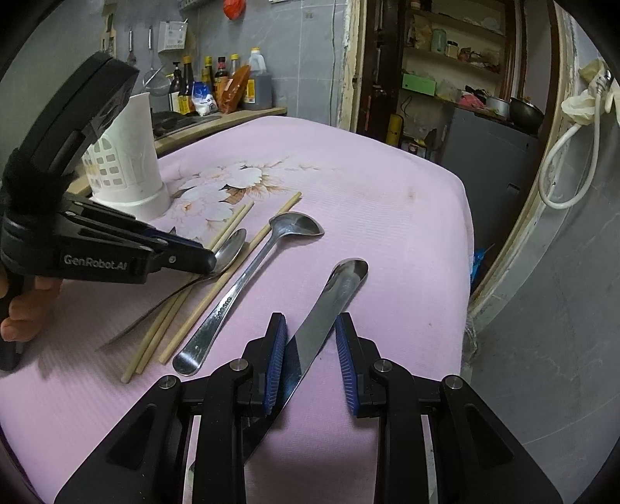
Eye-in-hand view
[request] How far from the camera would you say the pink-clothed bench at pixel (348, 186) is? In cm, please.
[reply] That's 25.9 centimetres.
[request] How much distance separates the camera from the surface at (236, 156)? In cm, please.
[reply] Estimated at 32.6 centimetres.
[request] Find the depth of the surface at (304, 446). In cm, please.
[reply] The surface at (304, 446) sits about 8.0 centimetres away.
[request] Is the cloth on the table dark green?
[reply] No, the cloth on the table is pale pink.
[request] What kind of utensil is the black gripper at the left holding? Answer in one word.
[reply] Spoon
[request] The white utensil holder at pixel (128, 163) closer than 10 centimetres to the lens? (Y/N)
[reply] N
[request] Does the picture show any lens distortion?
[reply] Yes, it has a wide-angle look with curved edges and dark corners.
